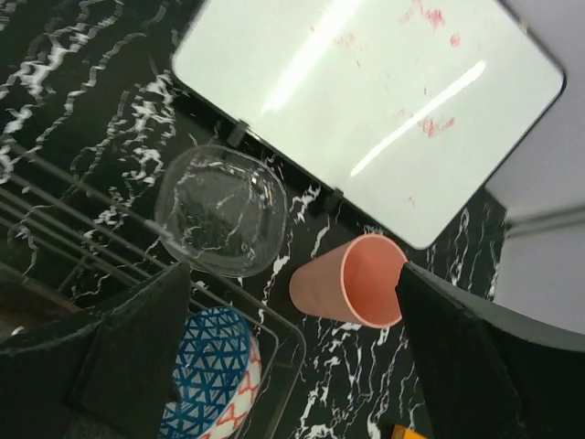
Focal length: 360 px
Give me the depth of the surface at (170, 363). Approximately 4.8 inches.
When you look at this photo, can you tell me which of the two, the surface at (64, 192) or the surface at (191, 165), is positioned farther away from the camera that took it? The surface at (191, 165).
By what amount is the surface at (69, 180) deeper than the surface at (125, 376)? Approximately 9.9 inches.
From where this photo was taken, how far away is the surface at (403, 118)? Approximately 17.5 inches.
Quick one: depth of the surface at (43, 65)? Approximately 14.1 inches.
